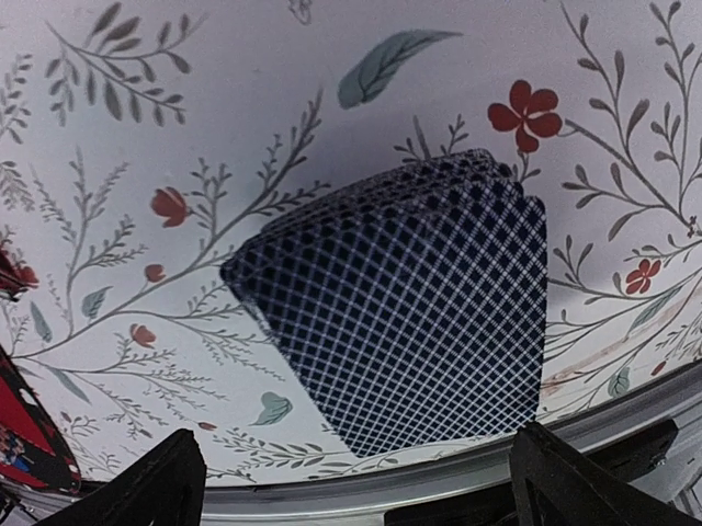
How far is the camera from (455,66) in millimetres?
76

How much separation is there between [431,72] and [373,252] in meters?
0.044

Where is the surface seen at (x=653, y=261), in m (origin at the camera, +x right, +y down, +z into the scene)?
(0.106, 0.000, 0.103)

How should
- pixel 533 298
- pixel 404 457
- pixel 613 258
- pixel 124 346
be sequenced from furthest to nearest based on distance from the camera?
1. pixel 404 457
2. pixel 124 346
3. pixel 613 258
4. pixel 533 298

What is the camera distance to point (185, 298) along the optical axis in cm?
11.2

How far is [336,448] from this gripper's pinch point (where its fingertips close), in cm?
7.2

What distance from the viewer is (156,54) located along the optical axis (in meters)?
0.073

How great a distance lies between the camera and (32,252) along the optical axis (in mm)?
103

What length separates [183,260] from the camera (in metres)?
0.104

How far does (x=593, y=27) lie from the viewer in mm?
68

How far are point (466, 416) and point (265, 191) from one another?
87 millimetres

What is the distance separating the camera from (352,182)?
9.2 centimetres

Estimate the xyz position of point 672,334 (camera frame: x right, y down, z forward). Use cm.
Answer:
(14.3, 3.3, 12.2)

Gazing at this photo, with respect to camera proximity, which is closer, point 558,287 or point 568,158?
point 568,158

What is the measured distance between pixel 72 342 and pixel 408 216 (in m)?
0.148

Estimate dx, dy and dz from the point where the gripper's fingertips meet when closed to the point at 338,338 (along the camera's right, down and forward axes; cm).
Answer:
(-0.5, -3.5, -1.0)

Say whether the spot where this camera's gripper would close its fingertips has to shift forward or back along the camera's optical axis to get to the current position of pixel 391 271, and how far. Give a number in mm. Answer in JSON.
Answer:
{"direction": "back", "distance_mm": 19}

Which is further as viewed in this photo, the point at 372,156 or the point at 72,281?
the point at 72,281

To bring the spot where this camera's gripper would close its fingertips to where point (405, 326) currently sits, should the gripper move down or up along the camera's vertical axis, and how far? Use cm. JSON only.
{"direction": "up", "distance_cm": 3.8}

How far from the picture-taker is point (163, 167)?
0.293ft

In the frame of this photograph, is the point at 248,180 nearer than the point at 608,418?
Yes

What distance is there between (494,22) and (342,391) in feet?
0.325

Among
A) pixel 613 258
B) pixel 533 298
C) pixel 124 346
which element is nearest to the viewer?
pixel 533 298

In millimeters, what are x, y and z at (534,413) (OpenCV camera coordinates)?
(58, 48, 102)

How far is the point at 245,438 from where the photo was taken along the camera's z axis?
15.5 cm

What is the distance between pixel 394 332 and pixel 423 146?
0.045 meters

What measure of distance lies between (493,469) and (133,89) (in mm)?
234
